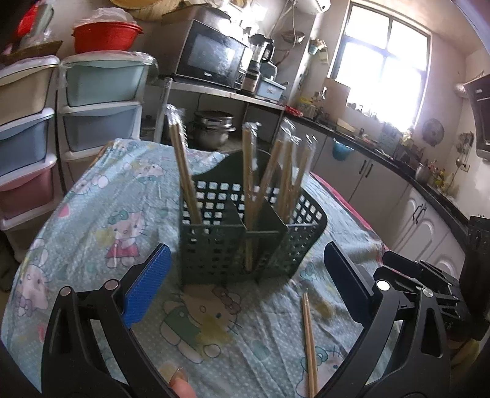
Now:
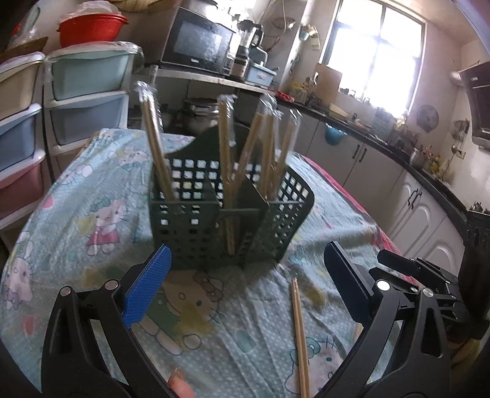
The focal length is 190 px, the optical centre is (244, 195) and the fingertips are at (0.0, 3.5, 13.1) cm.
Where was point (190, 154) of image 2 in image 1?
[214, 176]
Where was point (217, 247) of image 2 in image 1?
[236, 265]
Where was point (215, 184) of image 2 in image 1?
[236, 205]
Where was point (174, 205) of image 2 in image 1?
[202, 227]
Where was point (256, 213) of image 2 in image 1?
[275, 235]
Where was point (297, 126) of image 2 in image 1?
[312, 151]
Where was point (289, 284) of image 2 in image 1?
[300, 298]
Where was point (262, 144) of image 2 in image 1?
[281, 169]
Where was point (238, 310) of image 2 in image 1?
[254, 322]
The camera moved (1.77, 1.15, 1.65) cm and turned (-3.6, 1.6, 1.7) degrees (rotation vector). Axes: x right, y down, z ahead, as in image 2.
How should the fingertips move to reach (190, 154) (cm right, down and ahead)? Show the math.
Same point in image 1: (214, 176)
Lens distortion: too large to triangulate
Depth ≈ 20.2 cm
Right of the camera ≈ -6.0 cm
Down from the camera ≈ -4.6 cm
Offset = (right, down, depth) - fingertips = (-6.0, -4.6, 20.2) - (0.0, 3.5, 13.1) = (-6.0, -8.1, 7.1) cm
Between the fingers? no
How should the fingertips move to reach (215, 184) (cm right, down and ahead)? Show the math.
Same point in image 1: (236, 205)
Lens distortion: small
Corrected for the turn = (236, 205) rotated by (3.6, -1.6, -1.7) degrees = (231, 193)
Shift in x = 231 - 215 = 16 px
Pixels from centre = 231 - 244 = -13 px
Depth = (focal length * move right - pixels from centre * move ahead) / shift = (190 * 1.77 - (-13) * 1.65) / 16 = (336.3 - (-21.45)) / 16 = 357.75 / 16 = 22.4 cm
Right of the camera = (x - centre x) * depth / focal length = (215 - 244) * 22.4 / 190 = -3.4 cm
Down from the camera = (y - centre y) * depth / focal length = (184 - 195) * 22.4 / 190 = -1.3 cm
Offset = (right, down, depth) - fingertips = (-3.4, -1.3, 22.4) - (0.0, 3.5, 13.1) = (-3.4, -4.8, 9.3) cm
Between the fingers? no
